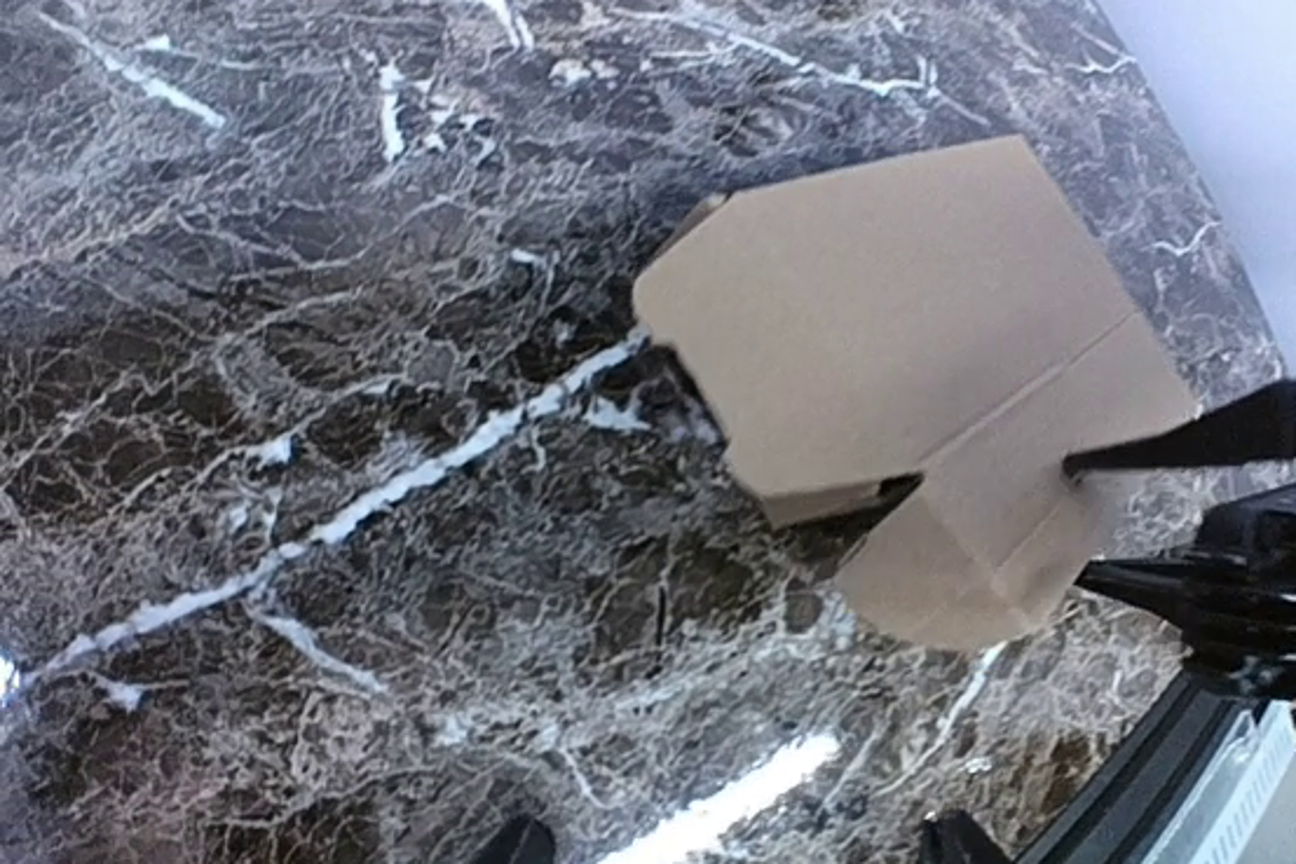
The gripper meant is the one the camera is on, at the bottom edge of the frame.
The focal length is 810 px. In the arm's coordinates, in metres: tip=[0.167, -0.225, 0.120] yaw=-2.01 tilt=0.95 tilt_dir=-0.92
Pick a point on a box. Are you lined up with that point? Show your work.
Box: pixel (882, 321)
Where the gripper would land if lowered vertically: (500, 792)
Gap right in the image: about 0.082 m
Gap up in the image: about 0.126 m
Image right, in the arm's axes = (cos(yaw), sin(yaw)) = (cos(-2.01), sin(-2.01)) = (-0.425, -0.905)
Image up, in the arm's axes = (-sin(yaw), cos(yaw)) = (0.905, -0.425)
Move = gap right * image right + gap up * image up = 0.082 * (-0.425, -0.905) + 0.126 * (0.905, -0.425) = (0.079, -0.128) m
Target = tip + move = (0.167, -0.225) + (0.079, -0.128) = (0.246, -0.353) m
Distance to move = sqrt(0.079^2 + (-0.128)^2) = 0.150 m
Lined up (within 0.02 m)? 0.150 >= 0.02, so no
